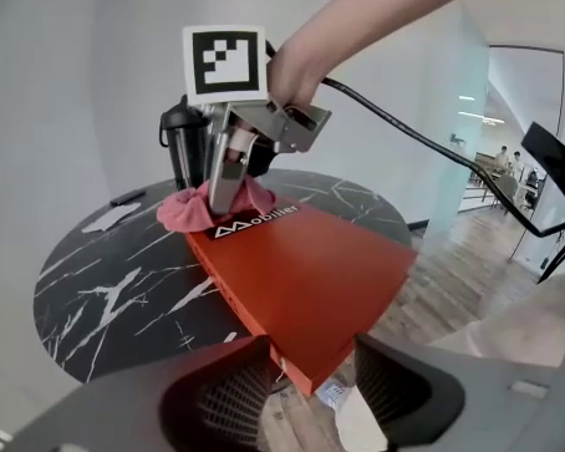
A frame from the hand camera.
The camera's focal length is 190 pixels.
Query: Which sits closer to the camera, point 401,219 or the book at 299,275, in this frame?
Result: That's the book at 299,275.
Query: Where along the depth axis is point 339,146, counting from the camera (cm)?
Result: About 101.8 cm from the camera.
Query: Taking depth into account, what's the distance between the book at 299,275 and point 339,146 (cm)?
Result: It's about 106.4 cm.
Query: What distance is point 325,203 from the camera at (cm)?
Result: Looks like 39.4 cm.
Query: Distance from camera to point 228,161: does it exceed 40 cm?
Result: No
